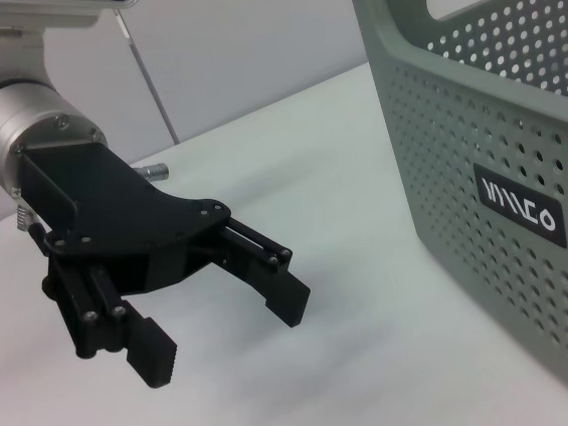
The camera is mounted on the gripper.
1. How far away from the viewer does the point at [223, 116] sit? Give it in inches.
It's 29 in away.
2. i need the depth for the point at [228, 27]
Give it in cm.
Somewhere near 70 cm.
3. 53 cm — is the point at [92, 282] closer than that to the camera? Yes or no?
Yes.
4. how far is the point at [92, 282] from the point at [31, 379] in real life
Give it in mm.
Best guess: 246 mm.
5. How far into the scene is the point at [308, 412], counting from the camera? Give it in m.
About 0.33 m.
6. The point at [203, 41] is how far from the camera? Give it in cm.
I'd estimate 70 cm.
